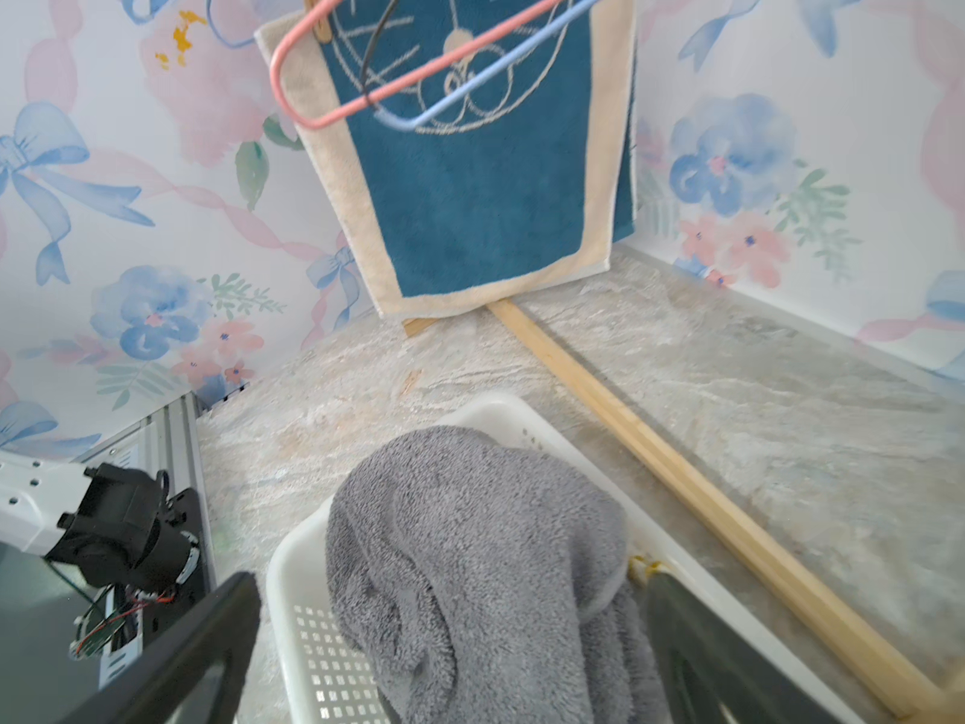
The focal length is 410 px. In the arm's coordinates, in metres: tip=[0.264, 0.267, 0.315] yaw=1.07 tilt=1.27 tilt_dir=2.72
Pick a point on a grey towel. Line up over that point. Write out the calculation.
Grey towel: at (476, 541)
Going straight down, the gripper lands at: (528, 705)
Gap right in the picture ≈ -0.020 m
Gap up in the picture ≈ 0.069 m
Picture right, in the arm's axes = (cos(yaw), sin(yaw)) = (cos(1.07), sin(1.07)) = (0.480, 0.877)
Picture up, in the arm's axes = (-sin(yaw), cos(yaw)) = (-0.877, 0.480)
Move = gap right × picture right + gap up × picture up = -0.020 × (0.480, 0.877) + 0.069 × (-0.877, 0.480) = (-0.070, 0.016) m
New position = tip + move = (0.264, 0.267) + (-0.070, 0.016) = (0.194, 0.283) m
Length of the move = √((-0.070)² + 0.016²) = 0.072 m
Lined up before moving (within 0.02 m)? 0.072 ≥ 0.02, so no
